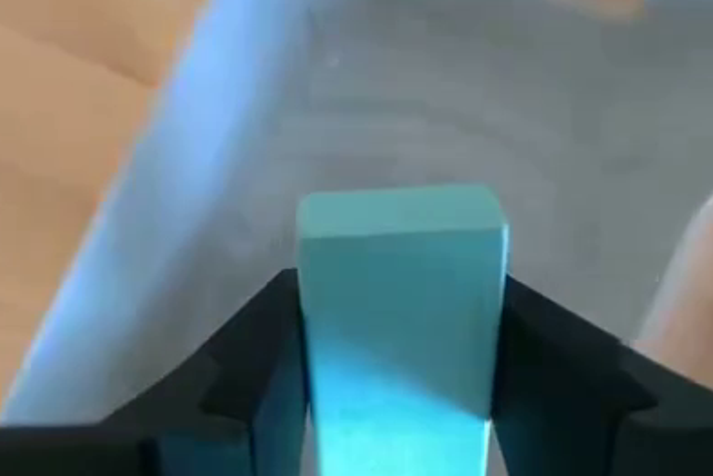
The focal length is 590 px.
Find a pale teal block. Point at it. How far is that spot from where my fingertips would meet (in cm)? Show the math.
Where the fingertips would meet: pixel (395, 297), depth: about 10.9 cm
Pale teal block: pixel (405, 246), depth: about 7.9 cm
Forward = object depth - fingertip depth = 7.9 - 10.9 = -3.0 cm
Right of the fingertips: about -0.2 cm
Down from the fingertips: about -1.2 cm
Distance = sqrt(forward^2 + right^2 + down^2) = sqrt((-3.0)^2 + (-0.2)^2 + (-1.2)^2) = 3.2 cm
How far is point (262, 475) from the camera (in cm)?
6.6
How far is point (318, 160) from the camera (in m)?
0.19
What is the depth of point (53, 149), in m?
0.18
